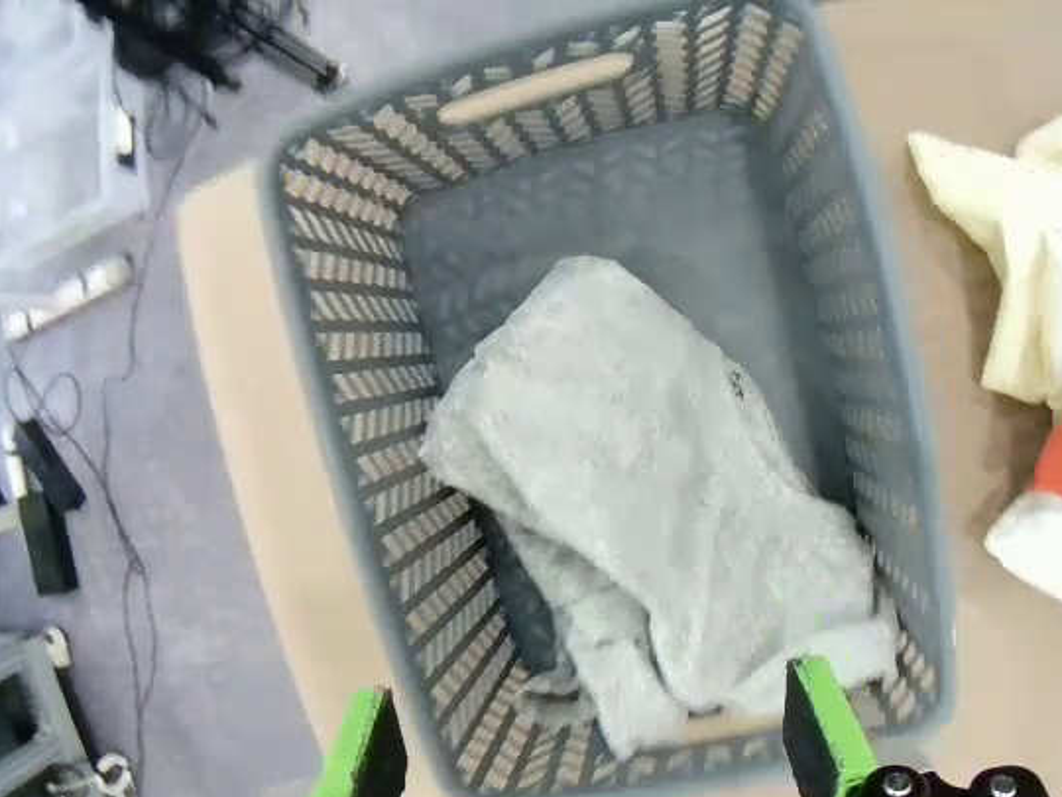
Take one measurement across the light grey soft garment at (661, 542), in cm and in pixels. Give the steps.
Real size ≈ 21.8 cm
Endpoints: (551, 272), (729, 709)
Apparent size = √((729 - 551)² + (709 - 272)²) = 472 px
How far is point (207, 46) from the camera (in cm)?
124.2
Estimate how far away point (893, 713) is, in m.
0.262
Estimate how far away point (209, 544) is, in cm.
144.3
